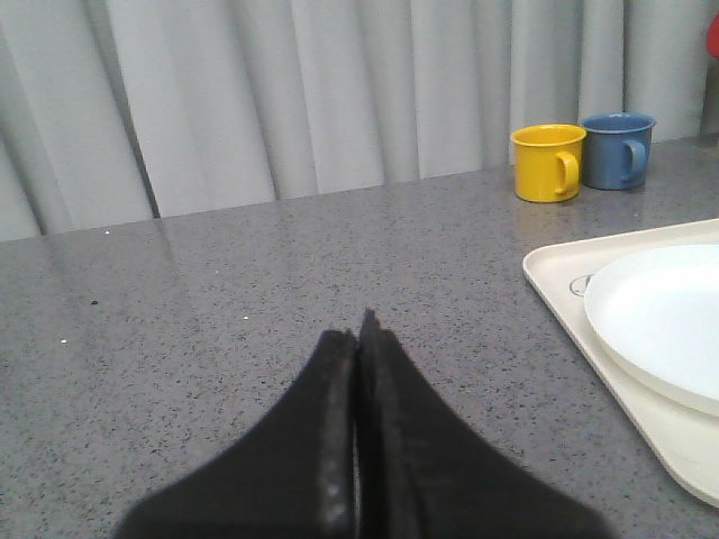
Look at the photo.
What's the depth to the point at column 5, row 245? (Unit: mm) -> Estimated at 698 millimeters.
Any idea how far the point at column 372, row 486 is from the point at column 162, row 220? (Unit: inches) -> About 26.5 inches, straight-line.
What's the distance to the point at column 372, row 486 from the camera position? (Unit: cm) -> Looks like 8.3 centimeters.
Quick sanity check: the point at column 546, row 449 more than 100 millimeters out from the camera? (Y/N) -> Y
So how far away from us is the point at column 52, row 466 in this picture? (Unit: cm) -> The depth is 33.7 centimeters.
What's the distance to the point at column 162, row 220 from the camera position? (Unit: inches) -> Somewhere near 27.7 inches.
